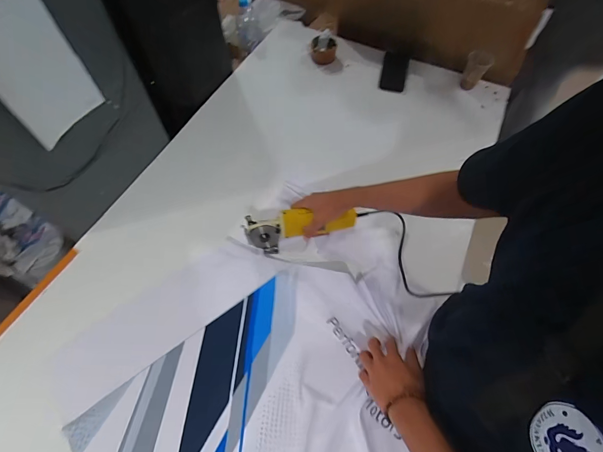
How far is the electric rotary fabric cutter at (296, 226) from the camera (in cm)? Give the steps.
Edge pixels: (245, 236), (357, 218)
Physical size parallel to the image plane: about 24.5 cm
Apparent size = sqrt((357 - 245)^2 + (236 - 218)^2) = 113 px
Focal length: about 310 px
Distance from the camera = focal length * physical size / apparent size = 310 * 24.5 / 113 = 67.2 cm
